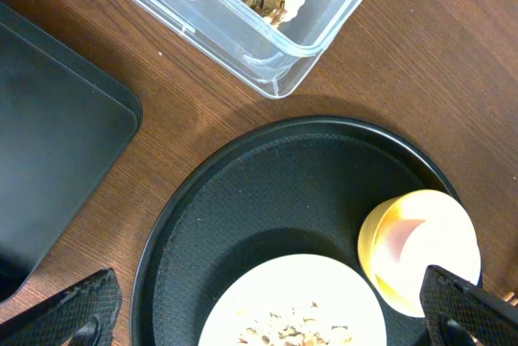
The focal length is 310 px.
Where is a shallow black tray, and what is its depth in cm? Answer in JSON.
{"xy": [23, 154], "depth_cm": 25.4}
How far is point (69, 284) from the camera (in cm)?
26.1
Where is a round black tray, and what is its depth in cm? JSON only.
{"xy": [272, 183], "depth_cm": 30.7}
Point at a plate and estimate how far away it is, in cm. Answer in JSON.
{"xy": [292, 308], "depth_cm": 30.1}
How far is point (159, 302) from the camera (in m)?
0.277
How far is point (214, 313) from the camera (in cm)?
27.5
